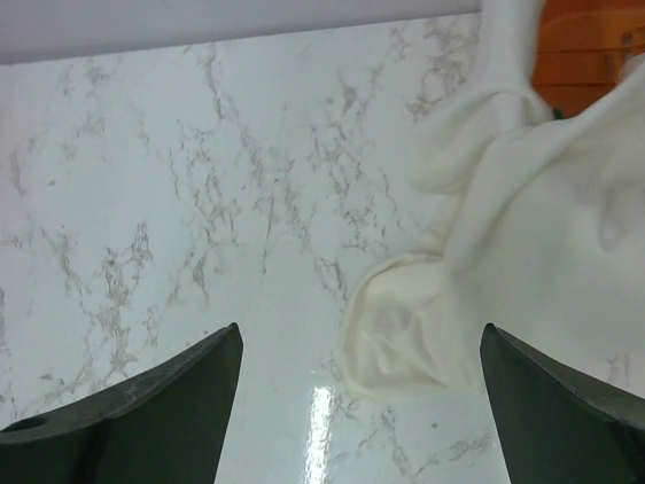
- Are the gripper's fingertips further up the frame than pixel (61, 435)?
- Yes.
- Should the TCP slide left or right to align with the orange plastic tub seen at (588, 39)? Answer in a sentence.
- With the gripper as reference, the orange plastic tub sits to the right.
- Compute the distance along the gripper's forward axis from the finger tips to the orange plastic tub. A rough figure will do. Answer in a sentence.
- In the gripper's forward direction, the gap from the tips to the orange plastic tub measures 32 centimeters.
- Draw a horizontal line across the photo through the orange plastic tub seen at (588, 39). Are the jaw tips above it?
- No.
